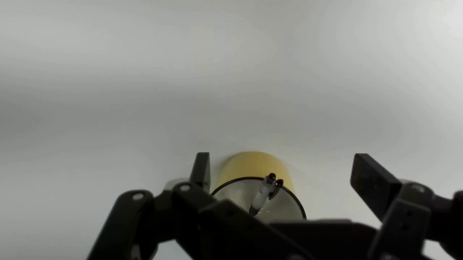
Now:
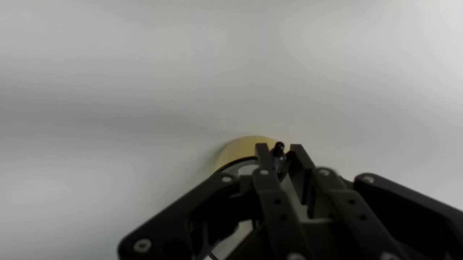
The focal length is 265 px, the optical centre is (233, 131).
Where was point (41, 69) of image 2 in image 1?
[85, 77]
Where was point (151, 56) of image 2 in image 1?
[178, 75]
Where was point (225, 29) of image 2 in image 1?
[241, 60]
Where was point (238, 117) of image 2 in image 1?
[245, 132]
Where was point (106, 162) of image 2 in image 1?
[132, 158]
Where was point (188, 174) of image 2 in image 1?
hidden
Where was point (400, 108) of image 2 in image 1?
[383, 140]
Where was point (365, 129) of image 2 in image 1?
[351, 153]
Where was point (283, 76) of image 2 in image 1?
[286, 103]
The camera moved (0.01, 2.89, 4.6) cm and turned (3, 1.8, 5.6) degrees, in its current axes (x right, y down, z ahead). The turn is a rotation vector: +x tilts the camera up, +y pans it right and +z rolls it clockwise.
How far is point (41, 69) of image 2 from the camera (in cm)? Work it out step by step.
Match in image 1: (85, 77)
Lens distortion: small
With the camera's turn undone = (85, 77) rotated by (-3, -1.8, -5.6) degrees = (71, 106)
Parallax in y = 106 − 69 = 37 px
Pixels from centre = 106 − 131 = -25 px
Depth = (focal length × move down − pixels from centre × move ahead) ÷ parallax = (265 × 2.89 − (-25) × 4.6) ÷ 37 = (765.85 − (-115)) ÷ 37 = 880.85 ÷ 37 = 23.8 cm
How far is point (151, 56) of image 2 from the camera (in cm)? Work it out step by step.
Match in image 1: (178, 75)
Lens distortion: small
With the camera's turn undone = (178, 75) rotated by (-3, -1.8, -5.6) degrees = (165, 95)
Parallax in y = 95 − 56 = 39 px
Pixels from centre = 95 − 131 = -36 px
Depth = (focal length × move down − pixels from centre × move ahead) ÷ parallax = (265 × 2.89 − (-36) × 4.6) ÷ 39 = (765.85 − (-165.6)) ÷ 39 = 931.45 ÷ 39 = 23.9 cm
